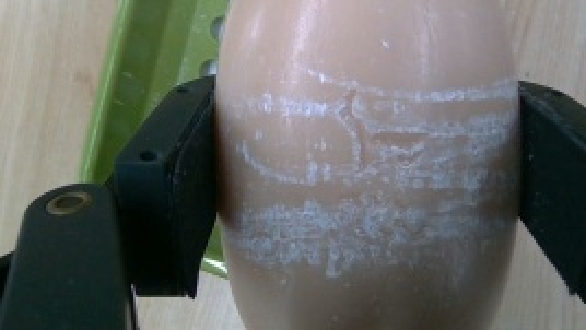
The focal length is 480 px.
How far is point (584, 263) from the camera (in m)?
0.066
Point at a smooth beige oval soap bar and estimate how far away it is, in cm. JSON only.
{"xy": [368, 90], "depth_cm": 6.7}
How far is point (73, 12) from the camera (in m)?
0.201
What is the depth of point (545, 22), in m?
0.174
